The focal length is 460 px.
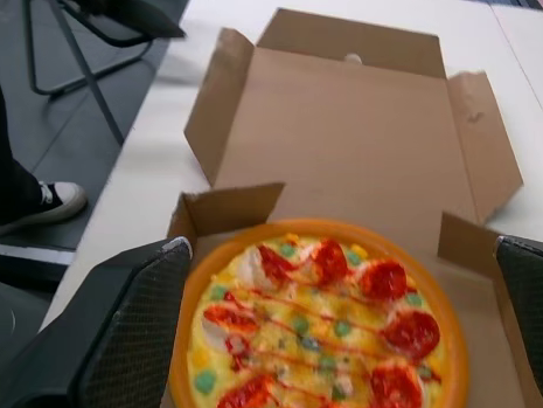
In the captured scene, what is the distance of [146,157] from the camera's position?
0.368 meters

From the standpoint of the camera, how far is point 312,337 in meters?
0.255

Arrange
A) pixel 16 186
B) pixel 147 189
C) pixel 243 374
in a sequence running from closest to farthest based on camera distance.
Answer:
pixel 243 374 < pixel 147 189 < pixel 16 186

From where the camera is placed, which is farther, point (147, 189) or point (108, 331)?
point (147, 189)

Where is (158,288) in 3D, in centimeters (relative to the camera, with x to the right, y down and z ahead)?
(-2.0, 1.5, 8.4)

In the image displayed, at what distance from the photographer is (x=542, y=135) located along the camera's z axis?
432 mm

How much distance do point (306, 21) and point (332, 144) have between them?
0.172 meters

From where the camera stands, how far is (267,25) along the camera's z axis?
1.612 feet

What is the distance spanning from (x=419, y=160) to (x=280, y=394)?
24.0cm

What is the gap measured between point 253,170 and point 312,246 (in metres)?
0.098

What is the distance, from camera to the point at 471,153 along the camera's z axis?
0.387m

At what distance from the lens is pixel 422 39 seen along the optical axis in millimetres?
475

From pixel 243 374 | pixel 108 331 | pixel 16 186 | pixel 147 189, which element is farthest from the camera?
pixel 16 186

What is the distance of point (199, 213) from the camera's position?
1.005 ft

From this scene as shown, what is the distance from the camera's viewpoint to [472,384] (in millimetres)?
262

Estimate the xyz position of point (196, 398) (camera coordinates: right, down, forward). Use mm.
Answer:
(-38, 98, 232)

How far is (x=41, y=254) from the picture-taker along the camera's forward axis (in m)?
1.055

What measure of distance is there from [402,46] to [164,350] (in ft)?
1.534

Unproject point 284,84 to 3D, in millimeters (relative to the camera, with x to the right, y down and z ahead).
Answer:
(13, -117, 448)

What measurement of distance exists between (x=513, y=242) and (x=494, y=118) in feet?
1.110

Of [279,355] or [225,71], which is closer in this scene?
[279,355]

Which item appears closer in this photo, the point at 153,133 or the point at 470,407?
the point at 470,407

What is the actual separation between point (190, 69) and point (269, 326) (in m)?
0.288
